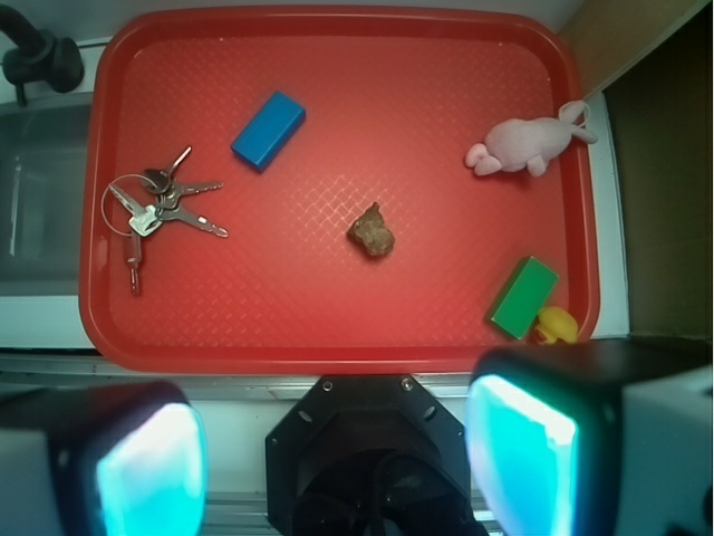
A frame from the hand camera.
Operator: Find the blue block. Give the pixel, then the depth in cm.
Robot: [268, 131], 29 cm
